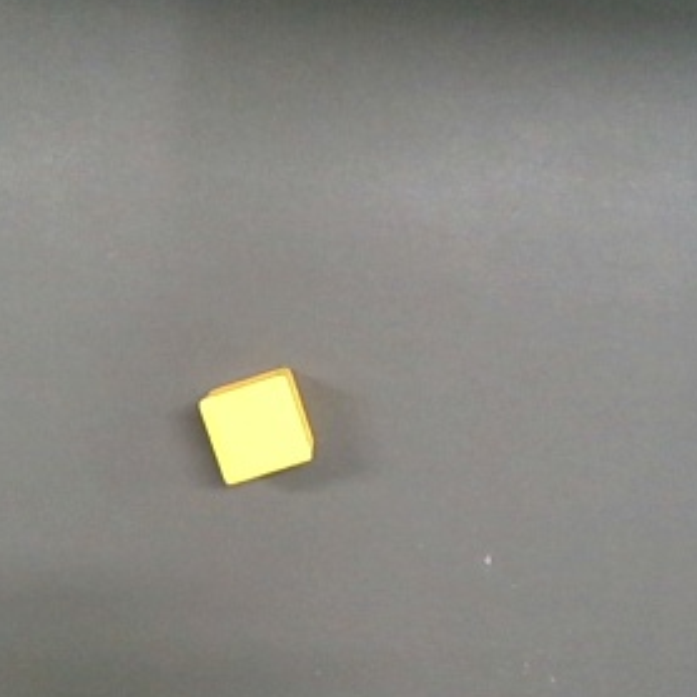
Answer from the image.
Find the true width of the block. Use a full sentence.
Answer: The physical width of the block comes out to 0.053 meters.
